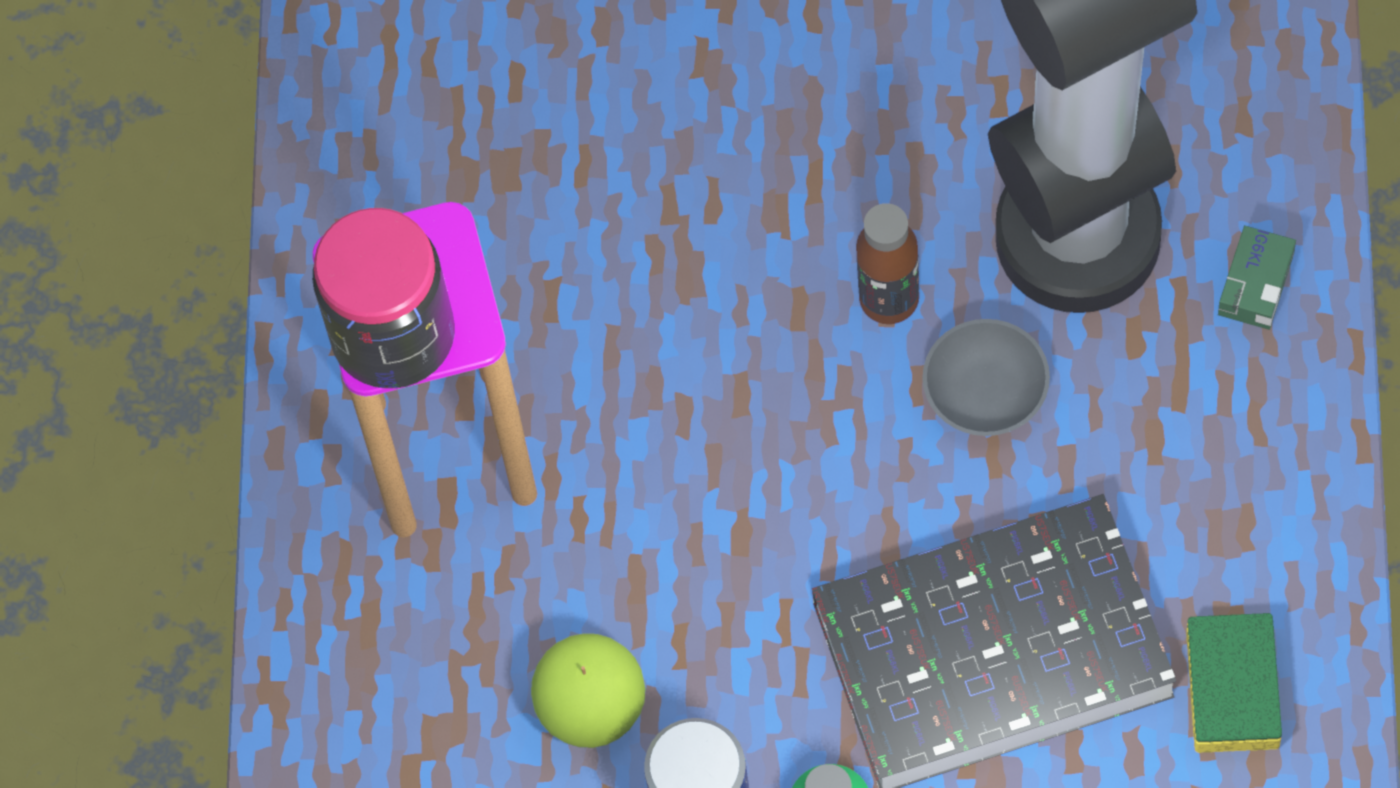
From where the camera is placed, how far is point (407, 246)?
3077mm

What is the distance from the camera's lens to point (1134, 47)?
121.80 inches

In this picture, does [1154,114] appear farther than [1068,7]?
Yes

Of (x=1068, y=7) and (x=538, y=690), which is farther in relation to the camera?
(x=538, y=690)

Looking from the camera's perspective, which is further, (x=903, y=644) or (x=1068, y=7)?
(x=903, y=644)

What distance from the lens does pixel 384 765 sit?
10.979 ft

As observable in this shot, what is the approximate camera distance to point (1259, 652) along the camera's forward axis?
10.873 ft

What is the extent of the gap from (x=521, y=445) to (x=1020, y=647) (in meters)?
0.362

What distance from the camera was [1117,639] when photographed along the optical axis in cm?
331.8

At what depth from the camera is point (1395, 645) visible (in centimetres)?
412.2

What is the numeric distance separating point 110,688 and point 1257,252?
1.204 metres

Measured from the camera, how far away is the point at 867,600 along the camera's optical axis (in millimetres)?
3338

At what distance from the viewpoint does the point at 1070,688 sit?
3.306 metres

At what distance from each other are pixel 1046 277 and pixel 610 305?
12.11 inches

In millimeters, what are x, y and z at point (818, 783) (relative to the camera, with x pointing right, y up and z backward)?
(77, -253, -3199)

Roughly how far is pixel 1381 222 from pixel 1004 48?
0.836 meters

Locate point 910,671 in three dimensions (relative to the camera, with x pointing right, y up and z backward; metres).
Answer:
(0.142, -0.187, -3.317)
